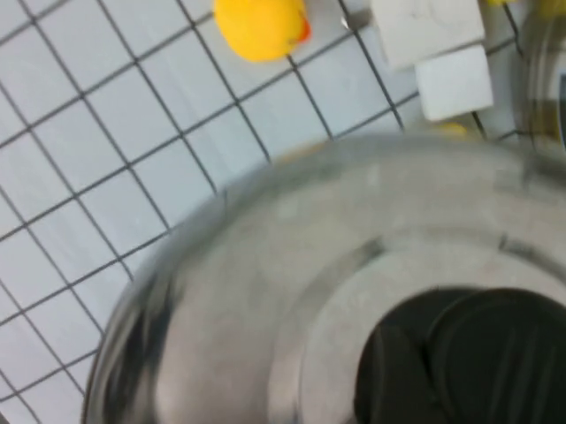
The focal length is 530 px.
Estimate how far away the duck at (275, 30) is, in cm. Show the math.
Actual size ≈ 5.1 cm
Endpoints: (219, 30), (310, 30)
Size in the image = 310 − 219 = 91 px
Distance from the camera = focal length × actual size ÷ size in the image = 530 × 5.1 ÷ 91 = 29.7 cm
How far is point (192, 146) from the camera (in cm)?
34.3
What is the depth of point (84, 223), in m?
0.36
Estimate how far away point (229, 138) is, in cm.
34.0
